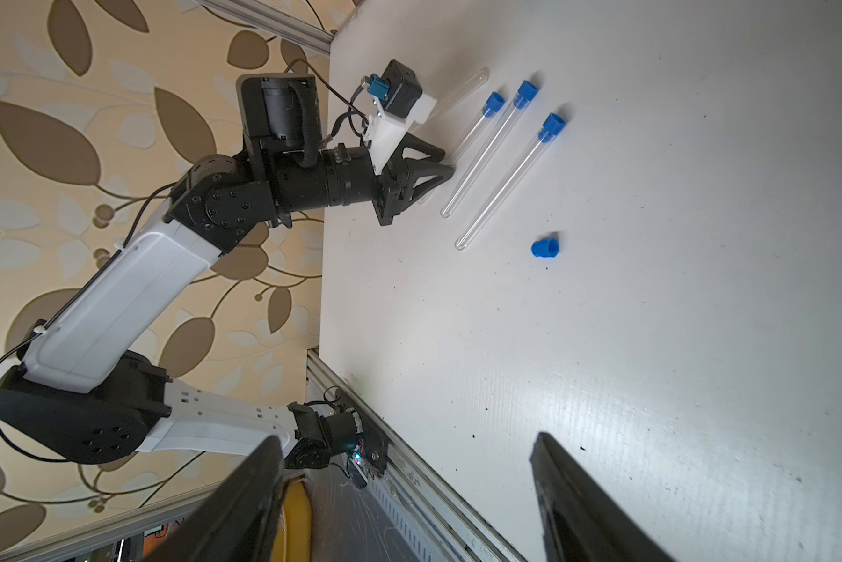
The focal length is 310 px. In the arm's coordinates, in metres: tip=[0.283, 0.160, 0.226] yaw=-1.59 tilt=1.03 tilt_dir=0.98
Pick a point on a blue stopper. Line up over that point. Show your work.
Blue stopper: pixel (544, 248)
Going straight down, the gripper lands at: (655, 357)
Gap right in the picture ≈ -0.077 m
Gap up in the picture ≈ 0.078 m
Picture right, in the arm's axes = (cos(yaw), sin(yaw)) = (cos(-1.59), sin(-1.59)) = (-0.019, -1.000)
Picture up, in the arm's axes = (-sin(yaw), cos(yaw)) = (1.000, -0.019)
Move = gap right × picture right + gap up × picture up = -0.077 × (-0.019, -1.000) + 0.078 × (1.000, -0.019) = (0.079, 0.076) m
New position = tip + move = (0.283, 0.160) + (0.079, 0.076) = (0.362, 0.236) m
Distance to move = √(0.079² + 0.076²) = 0.110 m
Lined up to begin with (within 0.02 m)? 0.110 ≥ 0.02, so no
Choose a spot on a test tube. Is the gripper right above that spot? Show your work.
Test tube: pixel (553, 125)
Going straight down, the gripper lands at: (655, 357)
Gap right in the picture ≈ -0.066 m
Gap up in the picture ≈ 0.176 m
Picture right, in the arm's axes = (cos(yaw), sin(yaw)) = (cos(-1.59), sin(-1.59)) = (-0.019, -1.000)
Picture up, in the arm's axes = (-sin(yaw), cos(yaw)) = (1.000, -0.019)
Move = gap right × picture right + gap up × picture up = -0.066 × (-0.019, -1.000) + 0.176 × (1.000, -0.019) = (0.177, 0.063) m
New position = tip + move = (0.283, 0.160) + (0.177, 0.063) = (0.460, 0.223) m
Distance to move = √(0.177² + 0.063²) = 0.188 m
Lined up (within 0.02 m)? 0.188 ≥ 0.02, so no
